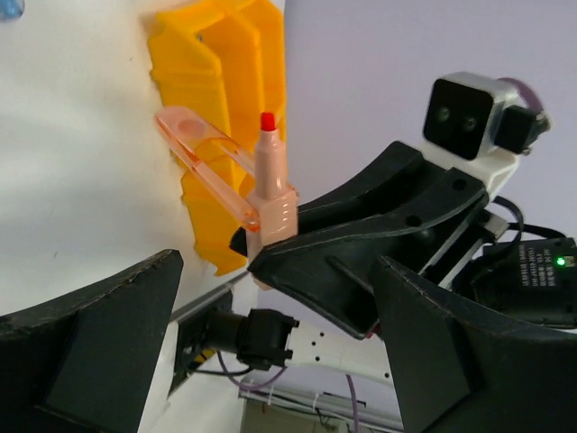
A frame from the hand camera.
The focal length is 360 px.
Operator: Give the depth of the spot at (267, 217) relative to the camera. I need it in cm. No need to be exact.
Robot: 14 cm
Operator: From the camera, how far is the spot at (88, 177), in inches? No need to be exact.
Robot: 12 in
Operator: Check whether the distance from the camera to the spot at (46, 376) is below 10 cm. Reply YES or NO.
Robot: YES
